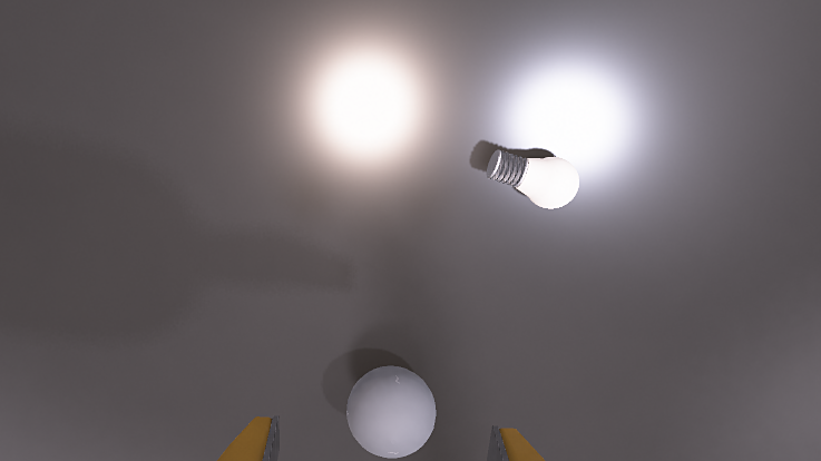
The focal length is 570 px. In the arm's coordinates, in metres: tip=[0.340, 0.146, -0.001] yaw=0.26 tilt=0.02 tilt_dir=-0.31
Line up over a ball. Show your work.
Ball: pixel (391, 412)
Where the gripper would land: (375, 288)
Error right in the image: about 0.007 m
Error up in the image: about -0.039 m
Image right, in the arm's axes = (cos(yaw), sin(yaw)) = (cos(0.26), sin(0.26)) = (0.966, 0.257)
Image up, in the arm's axes = (-sin(yaw), cos(yaw)) = (-0.257, 0.966)
Move = error right * image right + error up * image up = 0.007 * (0.966, 0.257) + (-0.039) * (-0.257, 0.966) = (0.017, -0.036) m
New position = tip + move = (0.340, 0.146) + (0.017, -0.036) = (0.357, 0.110) m
Distance to move = sqrt(0.017^2 + (-0.036)^2) = 0.040 m
Lined up before moving (within 0.02 m)? 0.040 >= 0.02, so no
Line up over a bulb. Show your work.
Bulb: pixel (536, 177)
Where the gripper would land: (375, 288)
Error right in the image: about 0.057 m
Error up in the image: about 0.057 m
Image right, in the arm's axes = (cos(yaw), sin(yaw)) = (cos(0.26), sin(0.26)) = (0.966, 0.257)
Image up, in the arm's axes = (-sin(yaw), cos(yaw)) = (-0.257, 0.966)
Move = error right * image right + error up * image up = 0.057 * (0.966, 0.257) + 0.057 * (-0.257, 0.966) = (0.040, 0.070) m
New position = tip + move = (0.340, 0.146) + (0.040, 0.070) = (0.380, 0.216) m
Distance to move = sqrt(0.040^2 + 0.070^2) = 0.081 m
Lined up before moving (within 0.02 m)? 0.081 >= 0.02, so no
